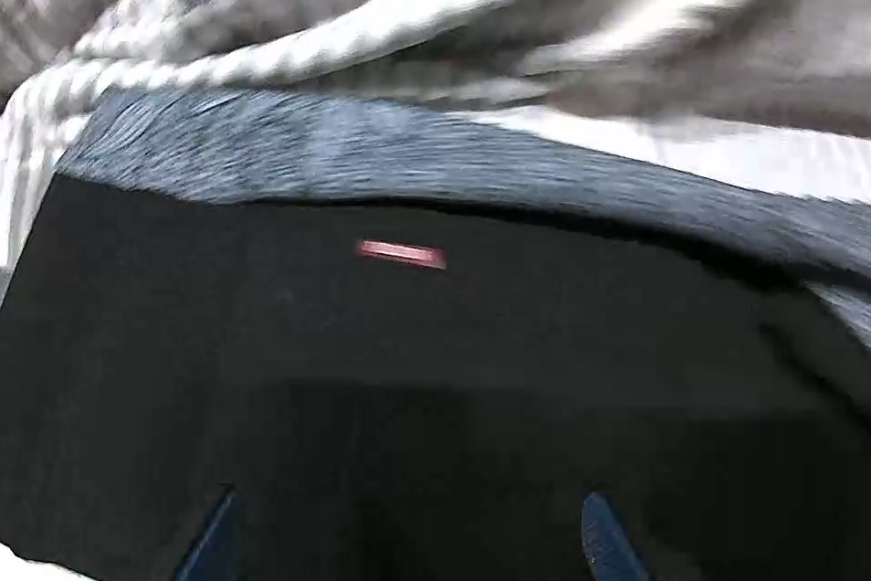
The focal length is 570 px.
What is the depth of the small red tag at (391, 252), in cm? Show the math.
Actual span ≈ 2.9 cm
Opposite edges: (356, 248), (445, 259)
Span in pixels = √((445 − 356)² + (259 − 248)²) = 90 px
Distance from the camera = focal length × actual span ÷ span in pixels = 570 × 2.9 ÷ 90 = 18.4 cm
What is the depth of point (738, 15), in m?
0.181
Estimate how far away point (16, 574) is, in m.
0.178
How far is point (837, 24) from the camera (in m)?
0.160
